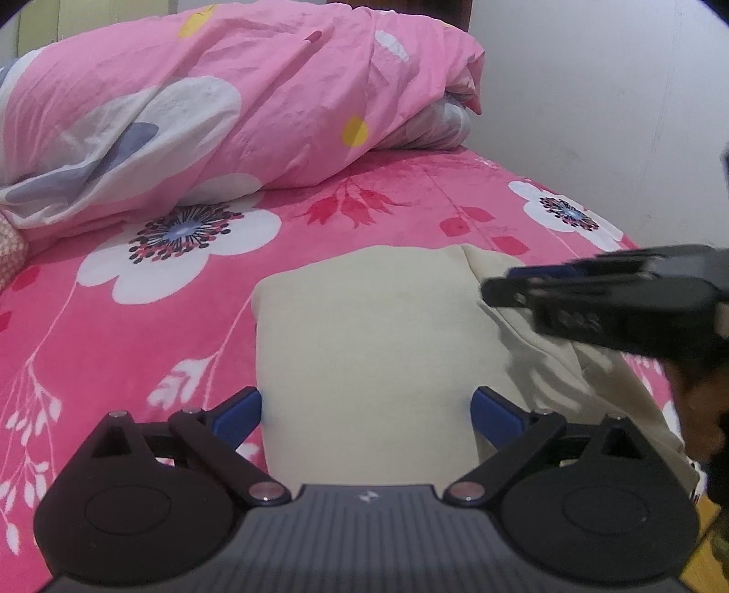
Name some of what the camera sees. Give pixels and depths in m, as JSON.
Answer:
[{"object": "bunched pink duvet", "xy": [228, 101], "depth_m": 0.298}, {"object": "pink floral bed sheet", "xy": [114, 347], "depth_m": 0.211}, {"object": "white wall", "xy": [614, 114], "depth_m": 0.864}, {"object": "cream garment", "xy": [364, 329], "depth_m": 0.163}]

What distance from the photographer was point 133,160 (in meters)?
0.27

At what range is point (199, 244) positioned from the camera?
0.32 metres

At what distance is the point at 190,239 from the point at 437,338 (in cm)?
29.6

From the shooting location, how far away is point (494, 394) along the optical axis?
12.4cm

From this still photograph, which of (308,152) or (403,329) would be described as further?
(308,152)

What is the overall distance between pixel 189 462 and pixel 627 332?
0.16 m

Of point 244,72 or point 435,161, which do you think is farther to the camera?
point 435,161

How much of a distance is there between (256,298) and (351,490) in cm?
15.7

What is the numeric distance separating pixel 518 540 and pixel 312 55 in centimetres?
52.9

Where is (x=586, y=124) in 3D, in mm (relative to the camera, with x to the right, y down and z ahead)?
(879, -763, 1000)

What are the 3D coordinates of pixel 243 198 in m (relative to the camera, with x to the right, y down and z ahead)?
(-0.160, -0.151, 0.406)

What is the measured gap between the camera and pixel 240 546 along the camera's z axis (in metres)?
0.05

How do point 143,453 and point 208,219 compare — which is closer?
point 143,453

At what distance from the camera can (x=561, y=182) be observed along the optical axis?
1.22 m

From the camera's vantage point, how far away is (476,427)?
12.9 cm

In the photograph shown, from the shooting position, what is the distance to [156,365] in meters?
0.20

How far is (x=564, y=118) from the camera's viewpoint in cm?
108.2
